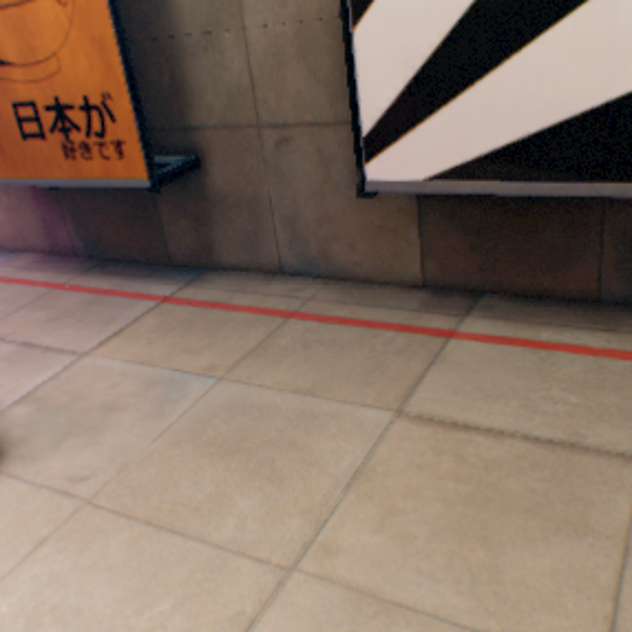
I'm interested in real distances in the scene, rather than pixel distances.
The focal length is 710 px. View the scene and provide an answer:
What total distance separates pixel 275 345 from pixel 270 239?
1.63 meters

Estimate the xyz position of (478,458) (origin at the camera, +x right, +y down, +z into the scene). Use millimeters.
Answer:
(969, 868, 4335)

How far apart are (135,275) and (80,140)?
68.5 inches

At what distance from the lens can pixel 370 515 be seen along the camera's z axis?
13.1ft

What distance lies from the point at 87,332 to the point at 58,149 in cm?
183

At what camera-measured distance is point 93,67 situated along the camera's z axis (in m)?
6.15

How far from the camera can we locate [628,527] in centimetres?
372

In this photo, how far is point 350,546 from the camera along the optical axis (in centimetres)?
379

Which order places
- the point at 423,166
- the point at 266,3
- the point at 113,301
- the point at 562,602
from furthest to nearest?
the point at 113,301 → the point at 266,3 → the point at 423,166 → the point at 562,602

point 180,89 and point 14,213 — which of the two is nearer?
point 180,89

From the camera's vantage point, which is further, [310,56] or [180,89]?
[180,89]

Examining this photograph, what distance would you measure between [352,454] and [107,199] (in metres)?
4.91

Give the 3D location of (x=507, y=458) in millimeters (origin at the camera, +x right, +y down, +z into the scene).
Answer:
(1132, 860, 4305)

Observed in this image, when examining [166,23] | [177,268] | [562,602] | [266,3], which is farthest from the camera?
[177,268]

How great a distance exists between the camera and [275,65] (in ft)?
20.7

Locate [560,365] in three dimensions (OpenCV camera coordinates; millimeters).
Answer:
(1725, 361, 5153)

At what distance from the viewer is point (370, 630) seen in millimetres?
3303

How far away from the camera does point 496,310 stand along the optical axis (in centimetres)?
603

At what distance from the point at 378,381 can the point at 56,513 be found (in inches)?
94.6

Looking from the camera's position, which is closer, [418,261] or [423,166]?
[423,166]

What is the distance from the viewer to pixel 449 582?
11.5 ft

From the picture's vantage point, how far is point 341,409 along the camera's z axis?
16.3 feet

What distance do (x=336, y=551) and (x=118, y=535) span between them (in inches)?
51.3
